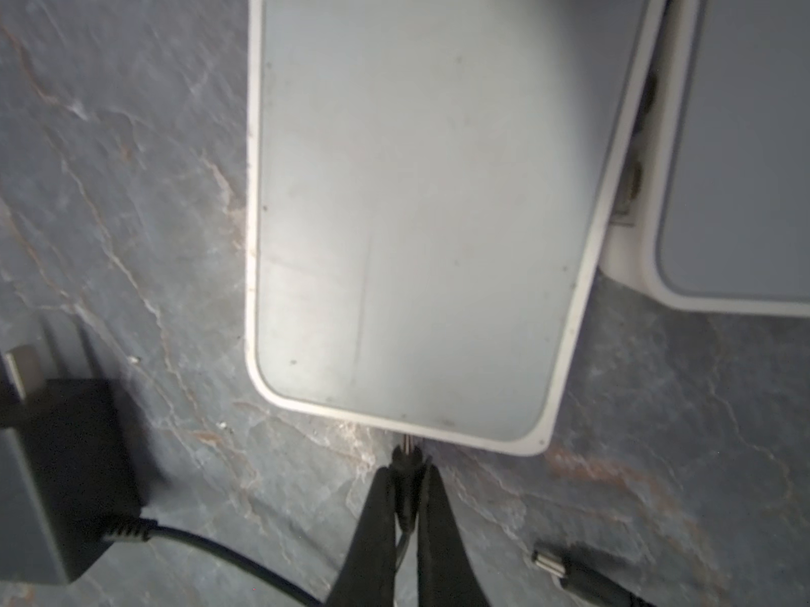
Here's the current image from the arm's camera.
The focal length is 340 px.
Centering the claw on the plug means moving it 10.0 cm left and 1.0 cm up.
